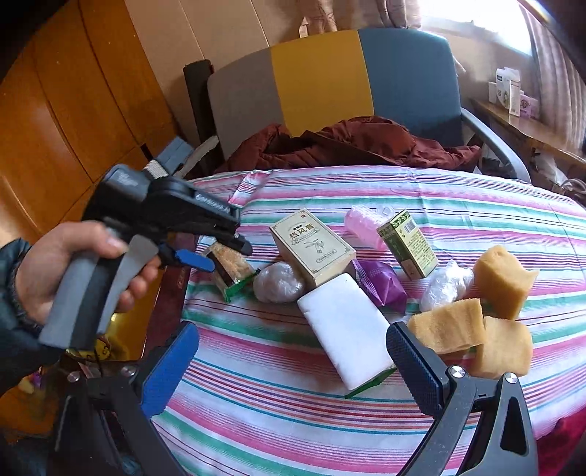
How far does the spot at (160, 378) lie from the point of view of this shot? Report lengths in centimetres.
About 6.8 centimetres.
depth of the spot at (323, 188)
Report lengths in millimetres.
Around 380 millimetres.
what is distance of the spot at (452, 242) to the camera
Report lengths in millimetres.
243 millimetres, roughly.
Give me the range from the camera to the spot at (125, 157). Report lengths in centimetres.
I'd estimate 93.2 centimetres.
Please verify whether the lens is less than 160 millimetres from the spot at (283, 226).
no
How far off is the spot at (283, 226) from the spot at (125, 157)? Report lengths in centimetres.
I'd say 126.1 centimetres.
